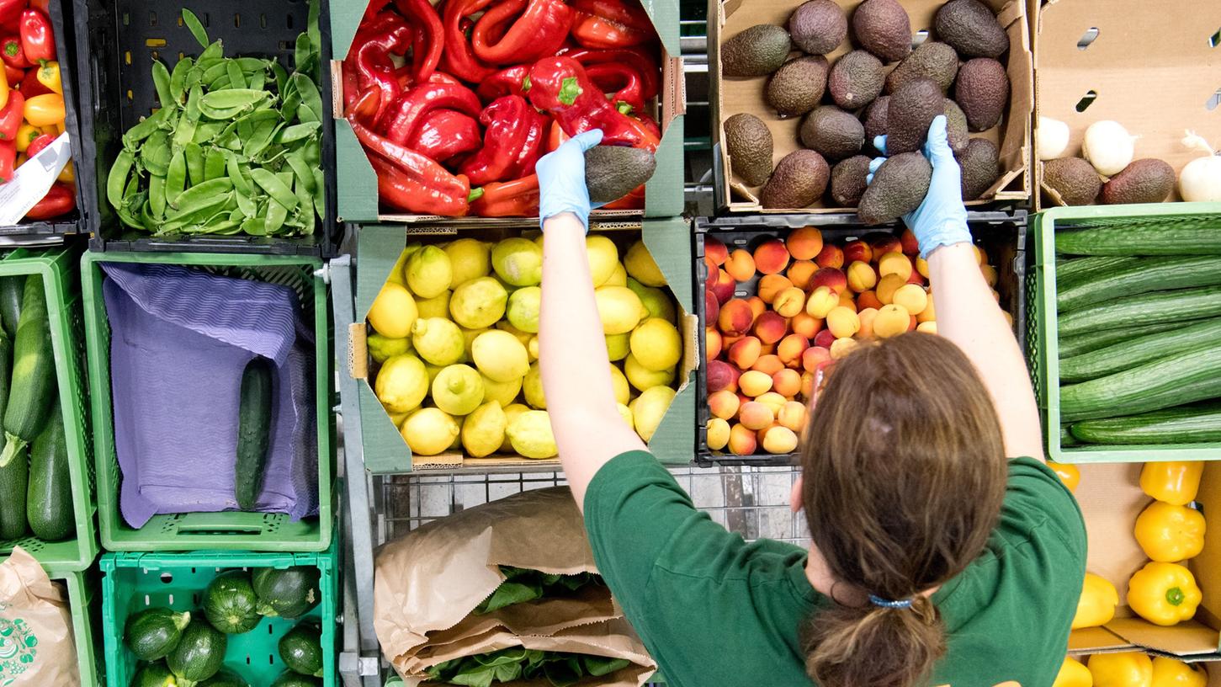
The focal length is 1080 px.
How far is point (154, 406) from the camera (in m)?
1.426
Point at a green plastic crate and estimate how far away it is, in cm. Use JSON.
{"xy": [210, 522], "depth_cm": 143.2}
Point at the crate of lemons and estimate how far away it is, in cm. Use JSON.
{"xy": [495, 343], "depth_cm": 128.2}
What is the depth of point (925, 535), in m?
0.815
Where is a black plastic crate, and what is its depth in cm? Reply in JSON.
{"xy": [841, 230], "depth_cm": 145.5}
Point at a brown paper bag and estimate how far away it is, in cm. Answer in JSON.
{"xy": [471, 573], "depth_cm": 136.8}
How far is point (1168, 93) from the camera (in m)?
1.479
